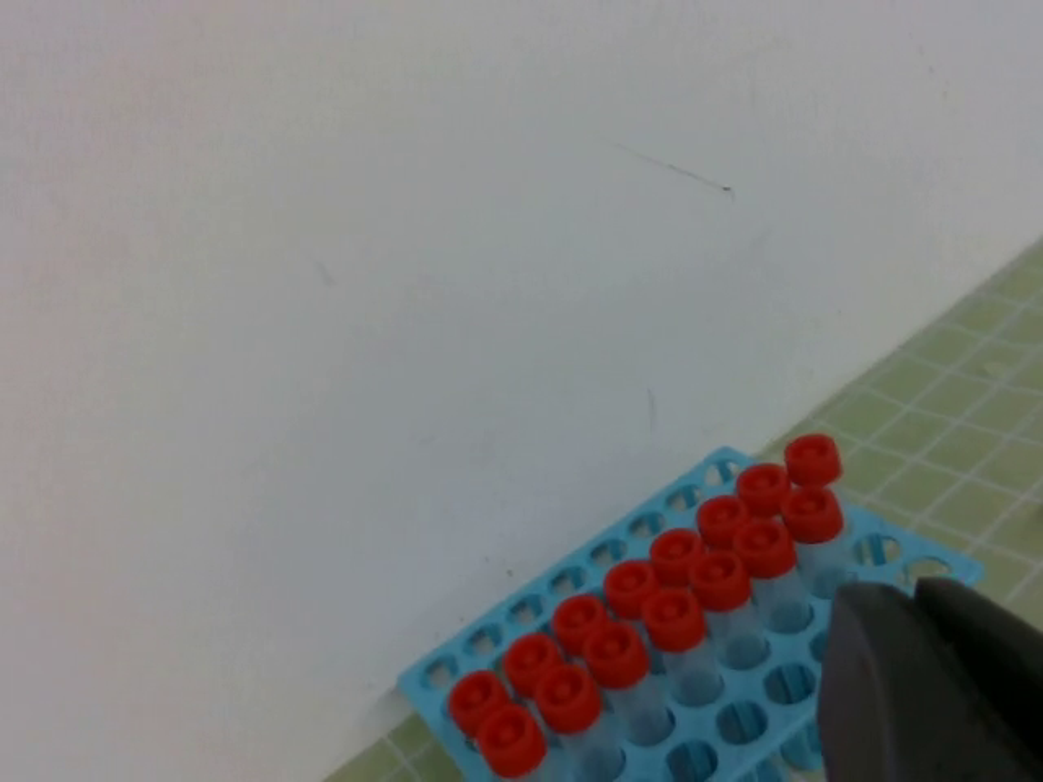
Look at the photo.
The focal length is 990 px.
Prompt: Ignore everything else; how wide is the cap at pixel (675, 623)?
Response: Around 2.7 cm

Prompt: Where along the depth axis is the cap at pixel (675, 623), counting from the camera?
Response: Around 46.8 cm

